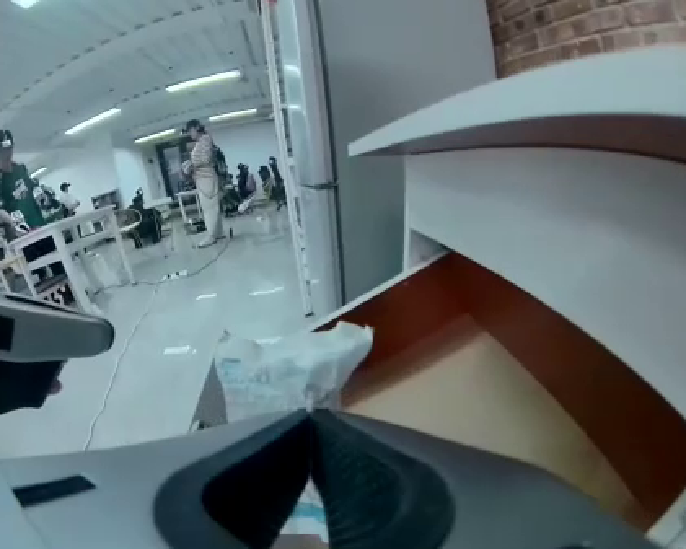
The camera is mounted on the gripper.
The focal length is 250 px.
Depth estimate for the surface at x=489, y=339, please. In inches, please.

approx. 10.6 inches

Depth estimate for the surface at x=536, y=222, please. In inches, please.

approx. 4.3 inches

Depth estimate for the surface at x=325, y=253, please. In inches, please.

approx. 25.0 inches

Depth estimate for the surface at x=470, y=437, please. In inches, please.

approx. 7.8 inches

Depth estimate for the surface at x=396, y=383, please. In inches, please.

approx. 11.2 inches

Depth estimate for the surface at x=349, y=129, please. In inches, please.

approx. 20.3 inches

